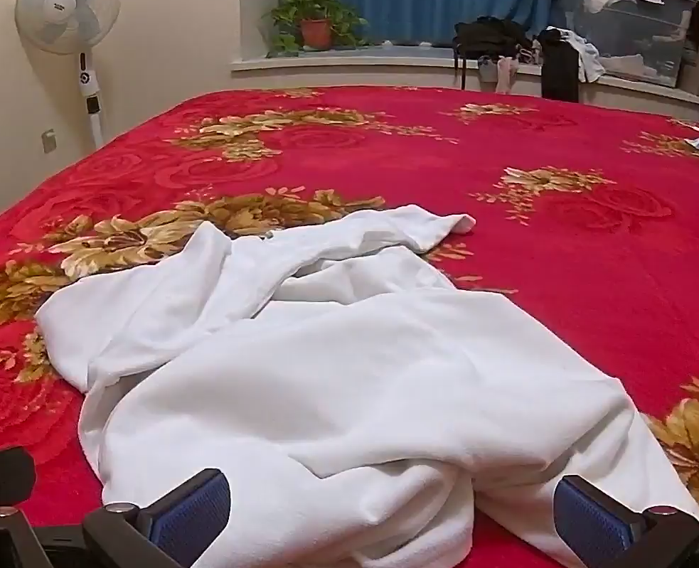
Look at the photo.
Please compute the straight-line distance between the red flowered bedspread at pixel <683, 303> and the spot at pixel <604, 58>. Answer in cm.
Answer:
Approx. 178 centimetres
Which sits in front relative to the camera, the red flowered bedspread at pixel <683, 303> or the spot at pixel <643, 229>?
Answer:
The red flowered bedspread at pixel <683, 303>
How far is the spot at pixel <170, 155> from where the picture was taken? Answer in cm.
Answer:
Approx. 96 centimetres
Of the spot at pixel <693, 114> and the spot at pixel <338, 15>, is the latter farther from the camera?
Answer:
Yep
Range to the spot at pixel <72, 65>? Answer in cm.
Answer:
Approx. 186 centimetres
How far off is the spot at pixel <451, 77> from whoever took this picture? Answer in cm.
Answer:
Approx. 194 centimetres
